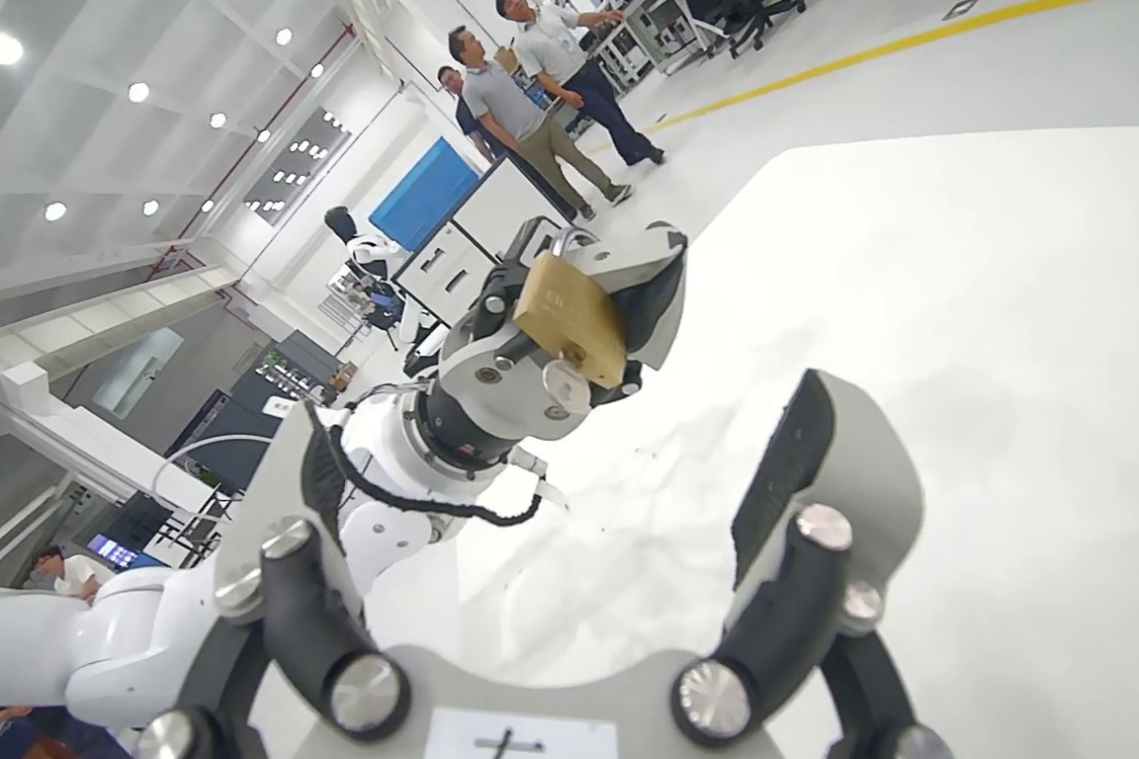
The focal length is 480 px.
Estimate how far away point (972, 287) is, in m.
0.265
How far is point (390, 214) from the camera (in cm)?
199.4
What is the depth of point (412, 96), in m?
5.771
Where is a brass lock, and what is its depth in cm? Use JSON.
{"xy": [570, 310], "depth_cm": 16.6}
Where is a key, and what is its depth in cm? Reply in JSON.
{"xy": [567, 386], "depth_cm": 20.0}
